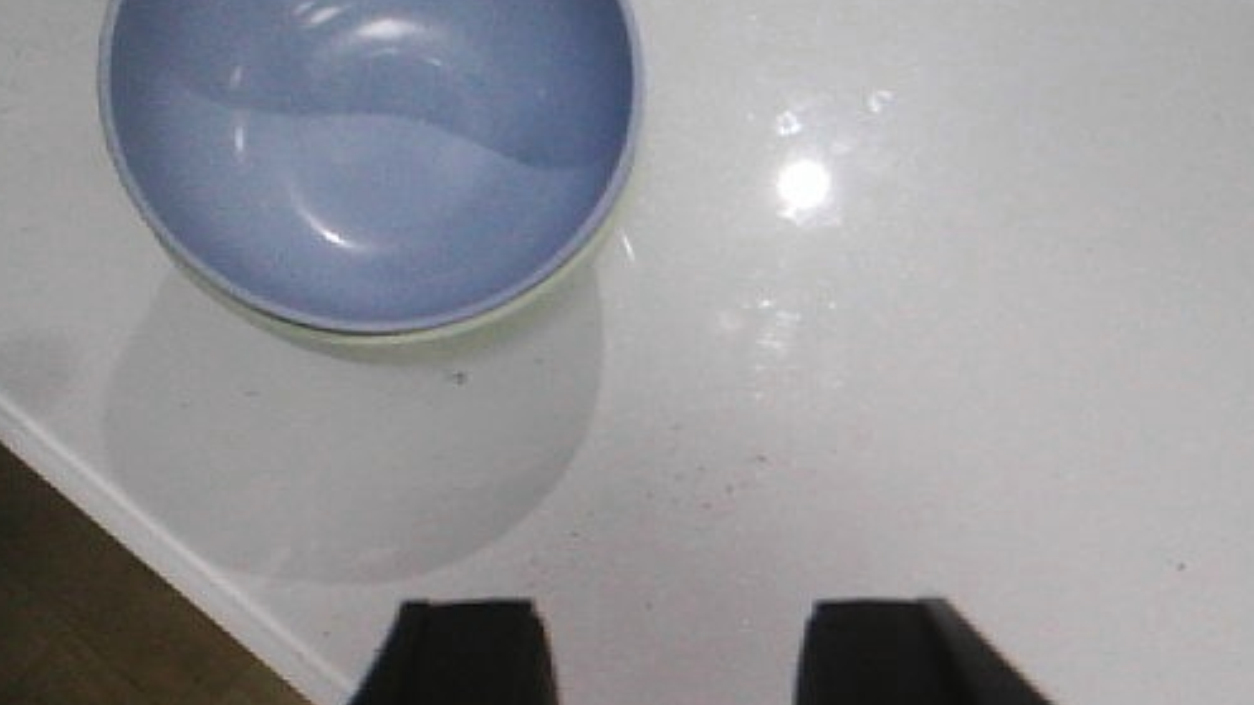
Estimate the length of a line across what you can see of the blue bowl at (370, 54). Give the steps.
Real size ≈ 13.4 cm
Opposite edges: (102, 80), (635, 80)
Size in pixels = 635 − 102 = 533 px
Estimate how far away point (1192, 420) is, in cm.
36.4
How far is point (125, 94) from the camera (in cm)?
31.6
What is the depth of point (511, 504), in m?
0.349
